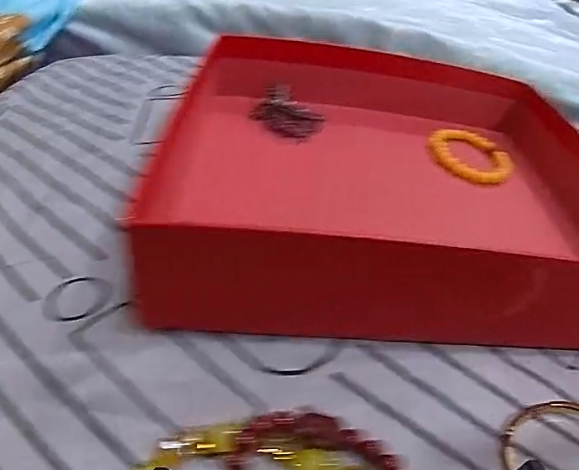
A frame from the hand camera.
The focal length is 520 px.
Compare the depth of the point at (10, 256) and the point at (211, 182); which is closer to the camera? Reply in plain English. Comparing the point at (10, 256) with the point at (211, 182), the nearer to the camera is the point at (10, 256).
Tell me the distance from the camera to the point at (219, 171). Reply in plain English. The depth at the point at (219, 171) is 284 mm.
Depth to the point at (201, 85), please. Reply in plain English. Seen from the camera, the point at (201, 85) lies at a depth of 297 mm.
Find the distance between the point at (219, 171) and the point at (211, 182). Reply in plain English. The segment joining the point at (219, 171) and the point at (211, 182) has a length of 14 mm.
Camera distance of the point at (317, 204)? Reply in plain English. The depth at the point at (317, 204) is 266 mm.
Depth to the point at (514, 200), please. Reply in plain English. Seen from the camera, the point at (514, 200) lies at a depth of 299 mm.
